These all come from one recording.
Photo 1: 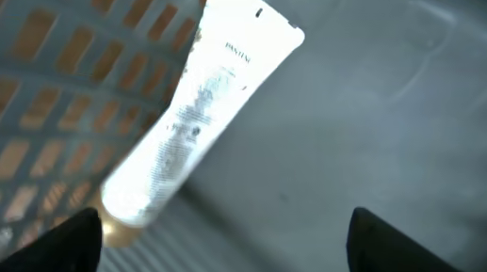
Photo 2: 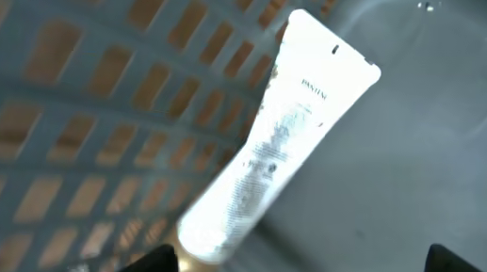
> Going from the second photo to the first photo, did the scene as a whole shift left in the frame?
yes
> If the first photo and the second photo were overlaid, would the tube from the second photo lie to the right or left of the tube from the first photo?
right
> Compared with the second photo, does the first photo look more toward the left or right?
right
